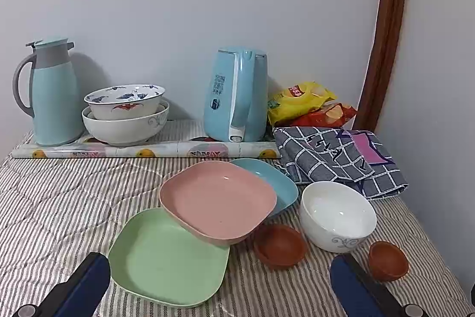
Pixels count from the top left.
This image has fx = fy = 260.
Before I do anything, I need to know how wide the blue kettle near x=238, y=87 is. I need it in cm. 13.0 cm.
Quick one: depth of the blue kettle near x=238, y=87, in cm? 45.5 cm.
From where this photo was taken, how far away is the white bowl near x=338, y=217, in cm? 39.0 cm.
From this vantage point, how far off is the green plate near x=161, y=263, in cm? 32.0 cm.
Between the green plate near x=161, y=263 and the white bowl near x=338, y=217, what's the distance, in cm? 27.6 cm.
